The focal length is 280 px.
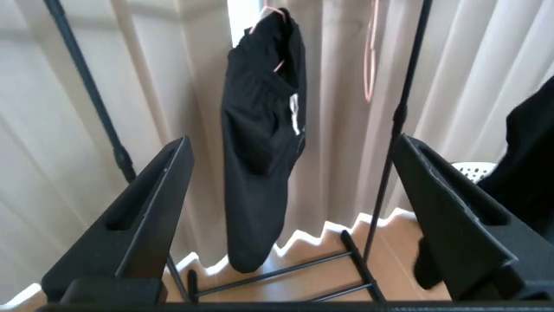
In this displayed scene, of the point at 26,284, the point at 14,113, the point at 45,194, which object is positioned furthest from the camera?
the point at 26,284

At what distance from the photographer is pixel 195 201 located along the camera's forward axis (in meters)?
1.045

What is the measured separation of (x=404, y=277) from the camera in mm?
1253

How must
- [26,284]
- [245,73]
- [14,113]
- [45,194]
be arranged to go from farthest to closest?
[26,284]
[45,194]
[14,113]
[245,73]

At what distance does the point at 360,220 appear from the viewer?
4.953 feet

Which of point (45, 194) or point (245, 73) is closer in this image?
point (245, 73)

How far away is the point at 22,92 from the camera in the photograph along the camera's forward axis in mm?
712

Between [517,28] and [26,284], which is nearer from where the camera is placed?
[517,28]

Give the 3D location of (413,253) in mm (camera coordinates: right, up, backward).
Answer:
(667, -466, -1343)

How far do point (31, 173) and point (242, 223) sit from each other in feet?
2.412

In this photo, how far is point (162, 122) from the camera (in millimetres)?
828

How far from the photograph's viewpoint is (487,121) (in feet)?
3.961

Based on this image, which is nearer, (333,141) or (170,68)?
(170,68)

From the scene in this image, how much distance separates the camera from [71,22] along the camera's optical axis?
0.650m

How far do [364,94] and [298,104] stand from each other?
13.77 inches

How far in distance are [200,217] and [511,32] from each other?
1278 millimetres

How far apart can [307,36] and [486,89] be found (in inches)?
31.24

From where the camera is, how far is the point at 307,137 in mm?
1031

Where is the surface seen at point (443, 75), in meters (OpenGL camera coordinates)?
(0.607, 0.285, -1.004)

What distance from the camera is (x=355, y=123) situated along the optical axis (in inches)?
41.54

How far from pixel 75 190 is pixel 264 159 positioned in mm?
731

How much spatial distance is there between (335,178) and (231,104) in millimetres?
877

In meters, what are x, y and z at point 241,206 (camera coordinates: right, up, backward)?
(-0.066, -0.103, -0.576)
